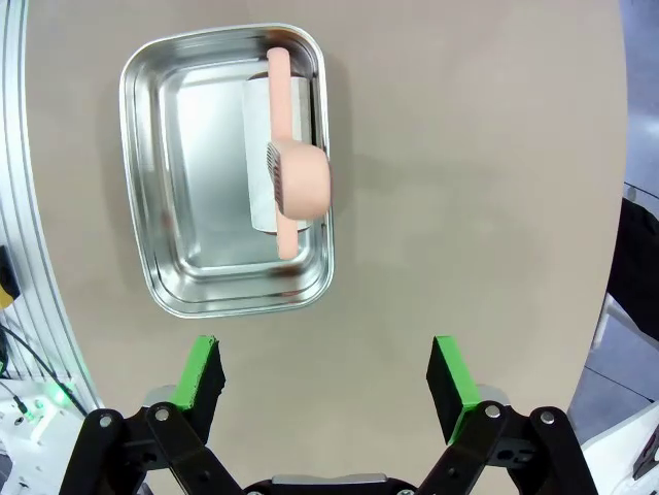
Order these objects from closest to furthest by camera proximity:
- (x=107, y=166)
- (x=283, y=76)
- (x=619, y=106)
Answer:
(x=283, y=76), (x=107, y=166), (x=619, y=106)

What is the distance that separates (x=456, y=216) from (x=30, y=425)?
67.1 cm

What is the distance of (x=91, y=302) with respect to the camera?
0.931ft

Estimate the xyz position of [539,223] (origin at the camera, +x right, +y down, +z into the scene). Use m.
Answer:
(0.203, -0.030, 0.325)

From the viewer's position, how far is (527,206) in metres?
0.317

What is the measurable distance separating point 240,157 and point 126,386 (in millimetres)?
249

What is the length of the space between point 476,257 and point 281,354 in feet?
0.650

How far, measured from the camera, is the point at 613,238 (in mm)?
349

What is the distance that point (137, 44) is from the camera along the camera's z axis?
22.6 cm

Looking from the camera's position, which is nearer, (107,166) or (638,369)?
(107,166)

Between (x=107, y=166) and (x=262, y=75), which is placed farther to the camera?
(x=107, y=166)

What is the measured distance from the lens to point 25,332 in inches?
16.90

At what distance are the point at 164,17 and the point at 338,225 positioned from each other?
0.712 feet

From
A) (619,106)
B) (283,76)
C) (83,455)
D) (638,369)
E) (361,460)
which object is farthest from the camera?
(638,369)

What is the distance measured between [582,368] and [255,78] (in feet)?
1.673

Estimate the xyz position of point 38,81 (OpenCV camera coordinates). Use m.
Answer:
(-0.242, -0.142, 0.216)

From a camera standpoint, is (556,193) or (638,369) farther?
(638,369)

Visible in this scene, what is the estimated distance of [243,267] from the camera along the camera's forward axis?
29.1cm

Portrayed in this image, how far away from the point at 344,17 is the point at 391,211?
160 millimetres

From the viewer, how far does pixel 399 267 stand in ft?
1.037

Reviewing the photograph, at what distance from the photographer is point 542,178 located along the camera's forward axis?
0.310 meters

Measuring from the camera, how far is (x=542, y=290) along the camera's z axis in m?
0.352

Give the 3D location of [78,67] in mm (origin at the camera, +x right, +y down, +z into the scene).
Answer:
(-199, -147, 221)
